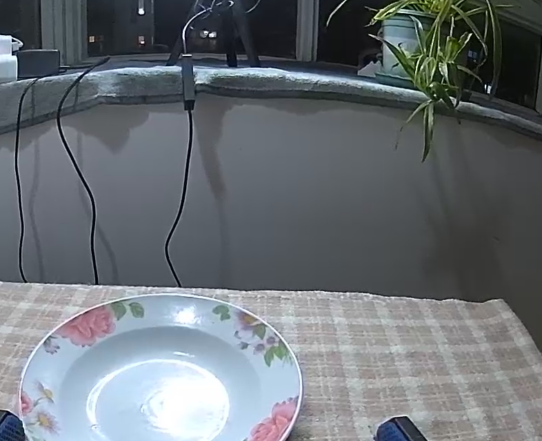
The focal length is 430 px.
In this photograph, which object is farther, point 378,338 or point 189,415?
point 378,338

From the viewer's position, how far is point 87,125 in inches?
19.51

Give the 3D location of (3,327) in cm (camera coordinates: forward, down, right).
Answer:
(30.4, 8.6, -22.9)

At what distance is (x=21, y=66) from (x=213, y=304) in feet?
1.416

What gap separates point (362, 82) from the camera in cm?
50.9

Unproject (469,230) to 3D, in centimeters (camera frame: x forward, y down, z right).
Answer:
(58.8, 0.3, 29.8)

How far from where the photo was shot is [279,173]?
541 mm

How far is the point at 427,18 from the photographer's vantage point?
484 millimetres

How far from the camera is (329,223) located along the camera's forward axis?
0.572m

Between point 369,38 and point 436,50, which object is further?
point 369,38

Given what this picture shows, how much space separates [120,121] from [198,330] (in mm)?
314

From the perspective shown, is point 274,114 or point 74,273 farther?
point 74,273

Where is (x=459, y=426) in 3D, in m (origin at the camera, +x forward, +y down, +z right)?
(0.259, 0.138, 0.143)

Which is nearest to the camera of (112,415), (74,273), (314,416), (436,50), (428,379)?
(112,415)

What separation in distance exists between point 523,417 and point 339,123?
38.4 centimetres

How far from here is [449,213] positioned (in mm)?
577

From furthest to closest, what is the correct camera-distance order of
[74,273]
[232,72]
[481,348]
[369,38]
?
[369,38] → [74,273] → [232,72] → [481,348]

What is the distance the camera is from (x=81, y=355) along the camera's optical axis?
0.261 meters

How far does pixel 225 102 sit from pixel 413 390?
37.7 cm

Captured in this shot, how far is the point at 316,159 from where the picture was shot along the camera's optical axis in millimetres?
537

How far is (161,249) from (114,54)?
2.968 feet

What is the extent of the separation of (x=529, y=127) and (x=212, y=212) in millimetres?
476

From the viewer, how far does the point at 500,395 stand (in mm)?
290
